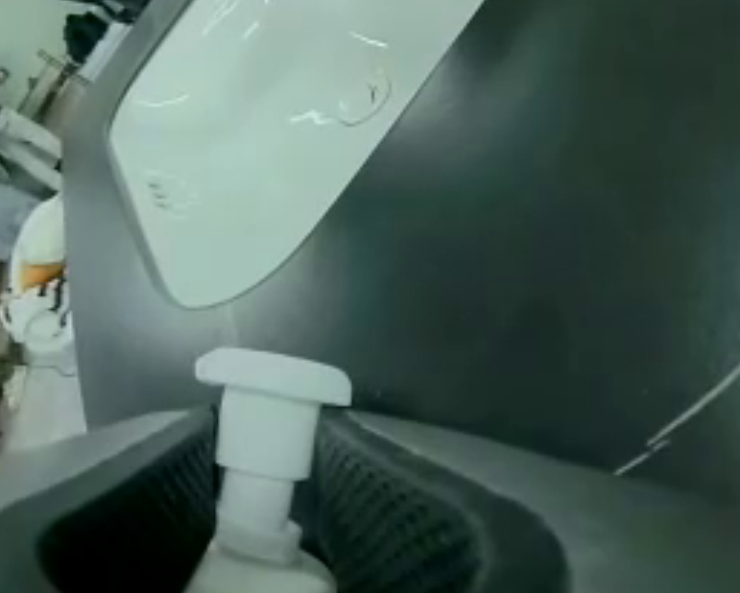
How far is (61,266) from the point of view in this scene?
1.495 m

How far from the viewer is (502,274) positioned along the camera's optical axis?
0.126 metres

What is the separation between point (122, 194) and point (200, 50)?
0.840ft

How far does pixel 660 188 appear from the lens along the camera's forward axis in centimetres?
10.8

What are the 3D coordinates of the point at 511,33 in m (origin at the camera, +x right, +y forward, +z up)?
(0.057, 0.145, 0.095)

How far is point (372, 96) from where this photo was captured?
1.275 feet

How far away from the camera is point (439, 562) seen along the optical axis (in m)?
0.079

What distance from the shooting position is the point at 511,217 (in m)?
0.129

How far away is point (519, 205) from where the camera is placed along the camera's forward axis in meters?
0.128

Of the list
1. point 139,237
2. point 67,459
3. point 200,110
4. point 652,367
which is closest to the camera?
point 67,459

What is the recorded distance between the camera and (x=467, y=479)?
3.26 inches

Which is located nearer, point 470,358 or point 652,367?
point 652,367

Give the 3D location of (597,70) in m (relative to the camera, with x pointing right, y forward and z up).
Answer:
(0.076, 0.124, 0.067)

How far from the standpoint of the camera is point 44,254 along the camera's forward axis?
57.49 inches

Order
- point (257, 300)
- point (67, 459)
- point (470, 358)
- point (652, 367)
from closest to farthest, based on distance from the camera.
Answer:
point (67, 459) → point (652, 367) → point (470, 358) → point (257, 300)

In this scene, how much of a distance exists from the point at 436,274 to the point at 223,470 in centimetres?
8.2

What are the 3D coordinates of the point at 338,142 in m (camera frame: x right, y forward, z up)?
(-0.027, 0.404, 0.147)

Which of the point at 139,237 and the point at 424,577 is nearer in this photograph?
the point at 424,577

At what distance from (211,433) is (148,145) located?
1.348 ft

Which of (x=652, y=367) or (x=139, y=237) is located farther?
(x=139, y=237)

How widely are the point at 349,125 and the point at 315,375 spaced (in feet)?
1.131

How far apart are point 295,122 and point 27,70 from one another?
4.047 m

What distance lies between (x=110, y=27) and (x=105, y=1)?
459mm
